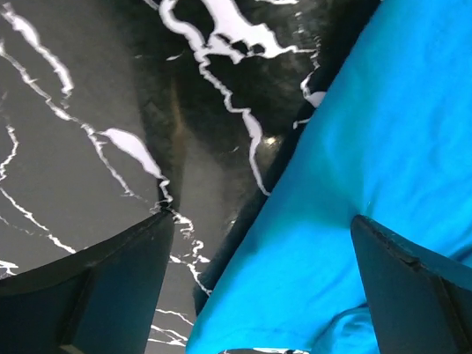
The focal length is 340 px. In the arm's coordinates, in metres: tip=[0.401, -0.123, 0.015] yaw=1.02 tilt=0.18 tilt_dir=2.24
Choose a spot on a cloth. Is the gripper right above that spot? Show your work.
Cloth: at (424, 142)
Where the gripper would land: (261, 221)
Error right in the image: about 0.059 m
Error up in the image: about 0.042 m
Image right, in the arm's axes = (cos(yaw), sin(yaw)) = (cos(1.02), sin(1.02)) = (0.523, 0.852)
Image up, in the arm's axes = (-sin(yaw), cos(yaw)) = (-0.852, 0.523)
Move = error right * image right + error up * image up = 0.059 * (0.523, 0.852) + 0.042 * (-0.852, 0.523) = (-0.005, 0.072) m
New position = tip + move = (0.401, -0.123) + (-0.005, 0.072) = (0.396, -0.051) m
Length of the move = sqrt((-0.005)^2 + 0.072^2) = 0.072 m
Lined up (within 0.02 m)? 0.072 >= 0.02, so no
